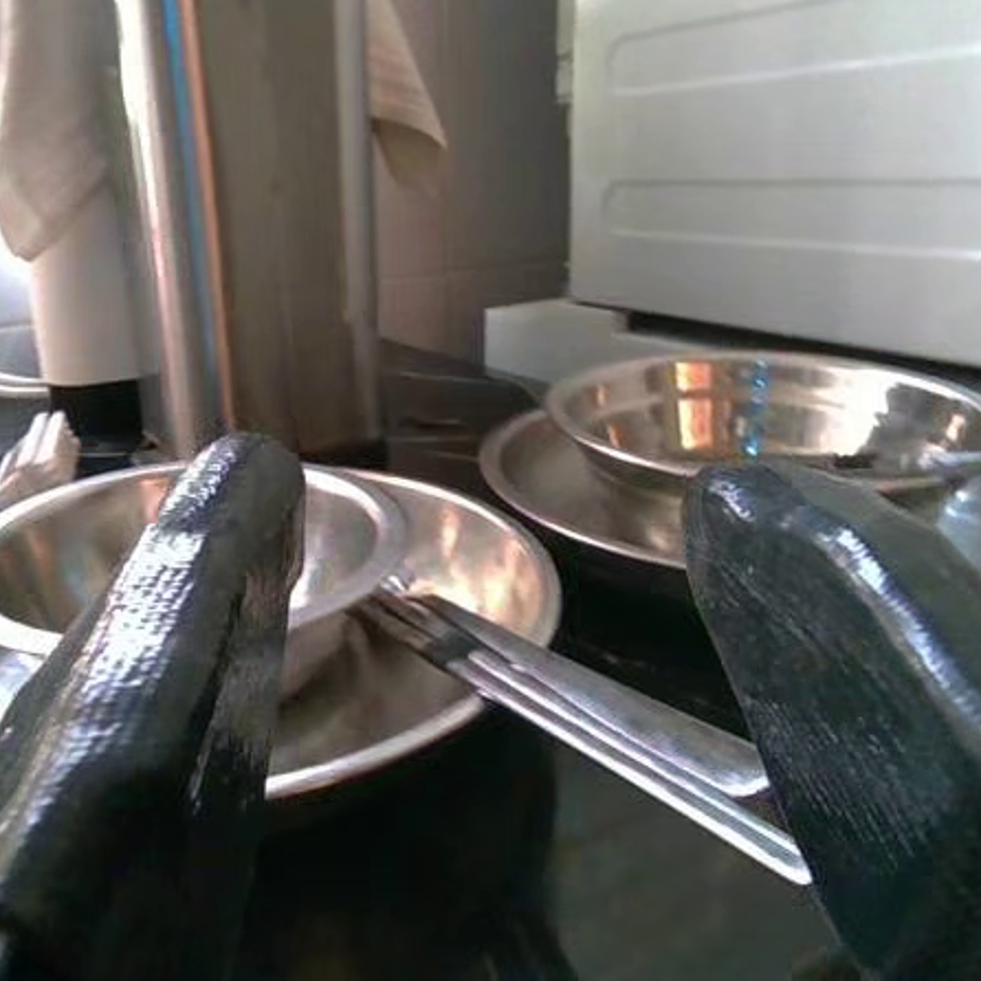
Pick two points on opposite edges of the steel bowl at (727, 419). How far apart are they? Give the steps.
True size: about 13.3 cm
Opposite edges: (571, 435), (976, 395)
Size in the image = sqrt((976 - 571)^2 + (435 - 395)^2) = 407 px
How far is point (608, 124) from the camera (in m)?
0.555
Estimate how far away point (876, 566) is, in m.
0.068
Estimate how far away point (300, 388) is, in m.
0.417
